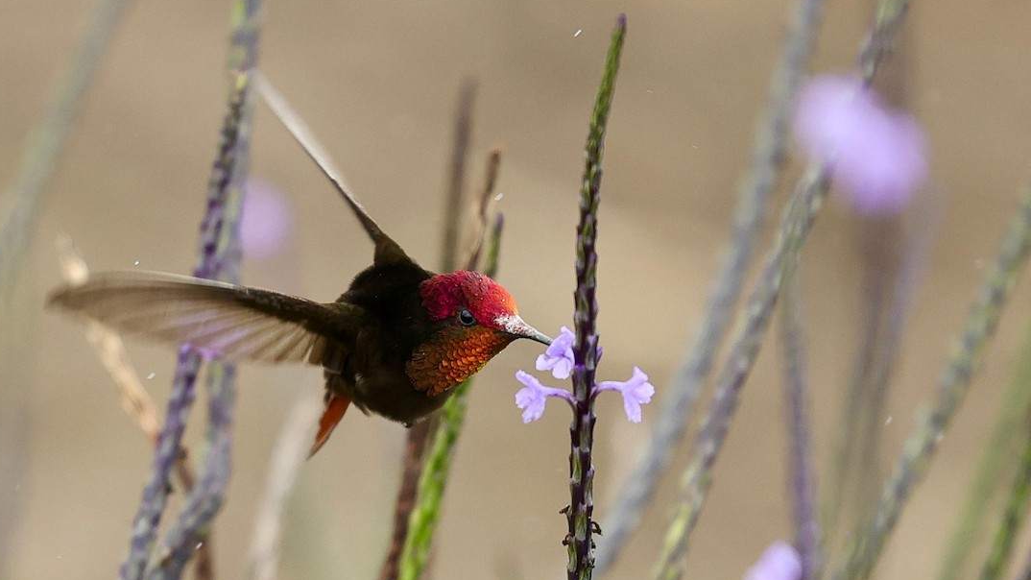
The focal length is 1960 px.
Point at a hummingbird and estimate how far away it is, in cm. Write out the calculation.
Position in the image: (338, 336)
Endpoints: (58, 288), (548, 343)
Size in pixels = √((548 - 58)² + (343 - 288)²) = 493 px
Actual size ≈ 7.0 cm
Depth = focal length · actual size / size in pixels = 1960 · 7.0 / 493 = 27.8 cm
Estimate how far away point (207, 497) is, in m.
0.32
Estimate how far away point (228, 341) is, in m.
0.28
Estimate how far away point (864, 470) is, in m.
0.34
